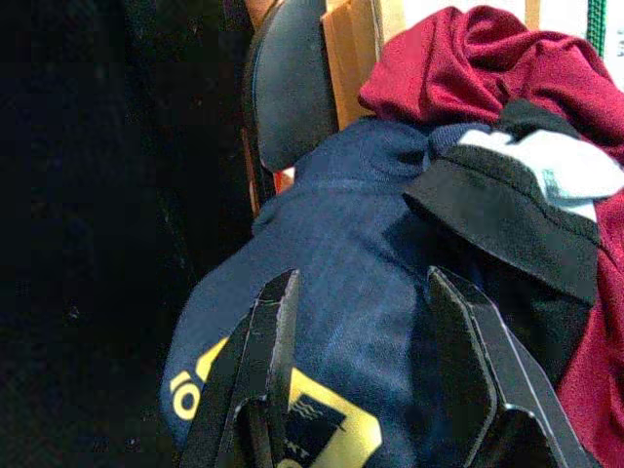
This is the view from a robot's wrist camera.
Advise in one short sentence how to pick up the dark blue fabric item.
Pinch a loose fold of the fabric between the fingers and lift slowly so it doesn't drag the other cloth with it.

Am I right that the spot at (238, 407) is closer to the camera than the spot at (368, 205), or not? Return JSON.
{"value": true}

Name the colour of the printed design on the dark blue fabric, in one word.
Yellow

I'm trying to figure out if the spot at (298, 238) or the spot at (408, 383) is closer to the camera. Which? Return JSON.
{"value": "spot at (408, 383)"}

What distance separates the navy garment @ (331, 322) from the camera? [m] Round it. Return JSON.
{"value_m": 0.13}

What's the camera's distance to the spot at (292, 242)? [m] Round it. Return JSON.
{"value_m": 0.18}

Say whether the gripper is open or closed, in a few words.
The gripper is open.

